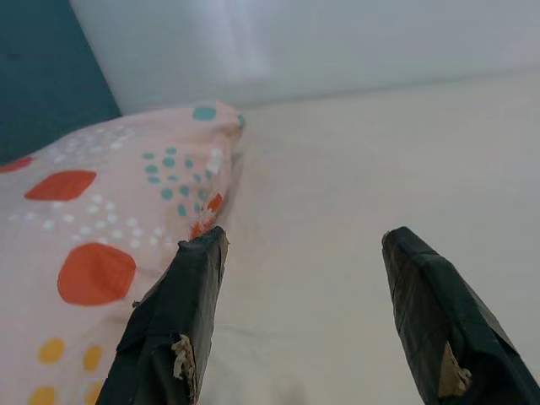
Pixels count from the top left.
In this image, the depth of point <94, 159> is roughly 15 inches.
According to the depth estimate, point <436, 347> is 3 inches from the camera.
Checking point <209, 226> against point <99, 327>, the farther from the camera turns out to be point <209, 226>.
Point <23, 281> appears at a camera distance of 9 inches.
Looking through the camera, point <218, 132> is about 20 inches away.
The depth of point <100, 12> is 30 inches.
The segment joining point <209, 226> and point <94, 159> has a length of 6 inches.
